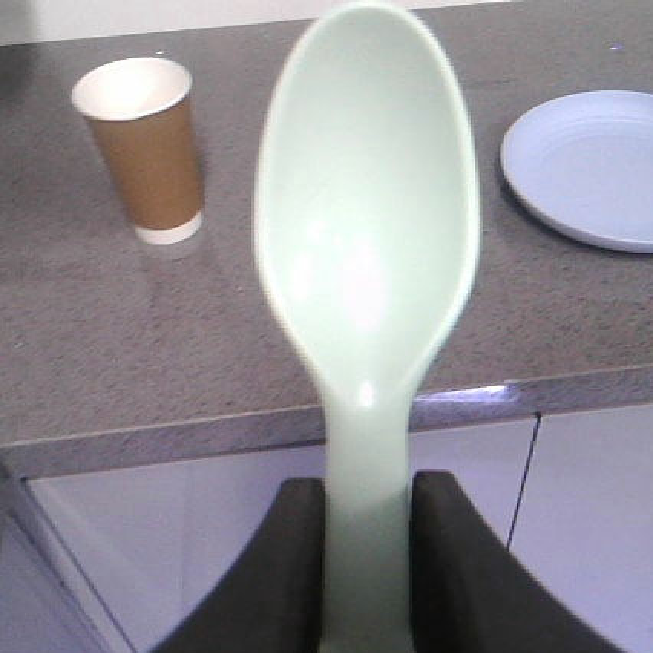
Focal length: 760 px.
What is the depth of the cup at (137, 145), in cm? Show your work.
True size ≈ 14.7 cm
Opposite edges: (128, 58), (147, 243)
Size in the image = √((147 - 128)² + (243 - 58)²) = 186 px
Depth = focal length · true size / size in the image = 760 · 14.7 / 186 = 60.1 cm
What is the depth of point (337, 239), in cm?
13.4
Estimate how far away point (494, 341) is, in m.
0.56
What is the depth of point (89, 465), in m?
0.54
